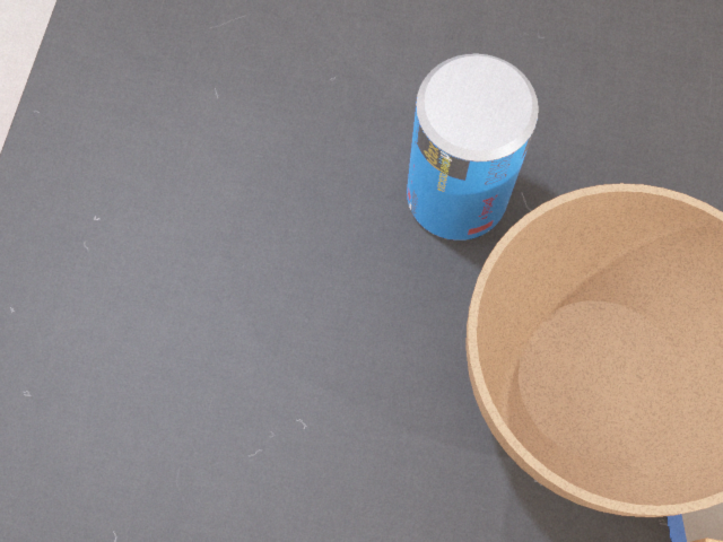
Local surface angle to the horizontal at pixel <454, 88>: 0 deg
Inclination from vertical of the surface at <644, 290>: 39 deg
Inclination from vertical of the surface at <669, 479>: 31 deg
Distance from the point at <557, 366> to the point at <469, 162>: 0.15 m
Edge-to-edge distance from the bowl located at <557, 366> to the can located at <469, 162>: 0.03 m
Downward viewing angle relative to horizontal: 70 deg
